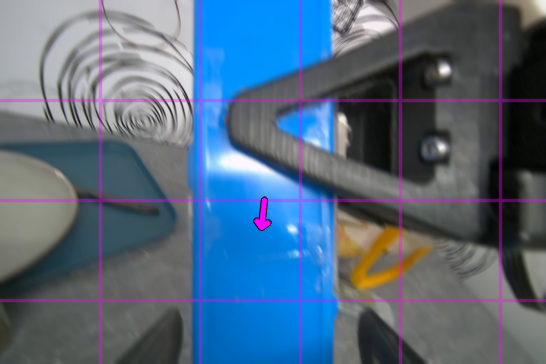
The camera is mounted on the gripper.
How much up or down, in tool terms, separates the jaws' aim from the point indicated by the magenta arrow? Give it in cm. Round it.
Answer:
Go 4cm up.
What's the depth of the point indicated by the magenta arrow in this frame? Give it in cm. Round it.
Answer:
Approximately 8cm.
